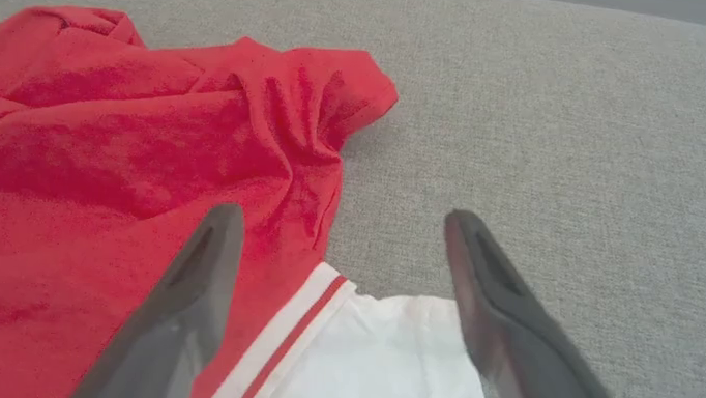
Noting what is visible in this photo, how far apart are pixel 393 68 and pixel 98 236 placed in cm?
18.4

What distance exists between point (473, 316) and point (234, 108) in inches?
5.98

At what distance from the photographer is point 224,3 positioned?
33.1 cm

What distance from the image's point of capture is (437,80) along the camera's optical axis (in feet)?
0.962

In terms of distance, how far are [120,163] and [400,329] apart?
0.128 metres

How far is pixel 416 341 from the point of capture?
18.5 centimetres

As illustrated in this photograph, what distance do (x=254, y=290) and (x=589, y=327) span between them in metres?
0.130

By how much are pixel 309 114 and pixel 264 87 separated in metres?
0.022

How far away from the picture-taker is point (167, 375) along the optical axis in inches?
2.72

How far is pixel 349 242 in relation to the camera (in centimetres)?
21.6

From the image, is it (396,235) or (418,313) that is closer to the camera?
(418,313)

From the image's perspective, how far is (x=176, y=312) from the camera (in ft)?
0.250

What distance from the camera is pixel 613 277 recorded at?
0.220 meters

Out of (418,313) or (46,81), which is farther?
(46,81)

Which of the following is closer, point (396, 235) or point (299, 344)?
point (299, 344)

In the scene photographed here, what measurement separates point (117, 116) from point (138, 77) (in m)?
0.030

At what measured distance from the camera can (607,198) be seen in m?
0.247

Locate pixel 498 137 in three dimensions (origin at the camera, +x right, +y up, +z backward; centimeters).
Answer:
(7.5, 3.2, -26.6)

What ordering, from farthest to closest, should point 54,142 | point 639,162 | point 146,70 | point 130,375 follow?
point 639,162
point 146,70
point 54,142
point 130,375

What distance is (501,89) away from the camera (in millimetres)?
293

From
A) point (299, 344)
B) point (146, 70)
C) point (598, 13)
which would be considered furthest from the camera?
point (598, 13)

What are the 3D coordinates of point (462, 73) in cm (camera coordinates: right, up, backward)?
(6.4, 7.4, -30.0)

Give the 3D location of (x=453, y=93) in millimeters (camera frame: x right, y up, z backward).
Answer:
(57, 59, -286)
